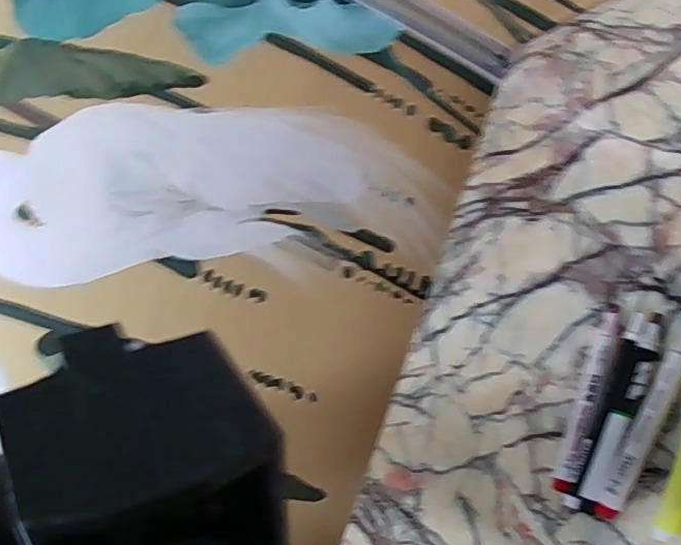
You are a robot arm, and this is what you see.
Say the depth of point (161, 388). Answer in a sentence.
Looking through the camera, point (161, 388) is about 10.6cm away.
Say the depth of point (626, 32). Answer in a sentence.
Looking through the camera, point (626, 32) is about 57.7cm away.
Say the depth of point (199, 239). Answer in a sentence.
Looking through the camera, point (199, 239) is about 74.3cm away.
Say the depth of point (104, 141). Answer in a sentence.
Looking through the camera, point (104, 141) is about 71.6cm away.
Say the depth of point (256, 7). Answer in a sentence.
Looking through the camera, point (256, 7) is about 78.1cm away.
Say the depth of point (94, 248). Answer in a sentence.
Looking through the camera, point (94, 248) is about 70.6cm away.
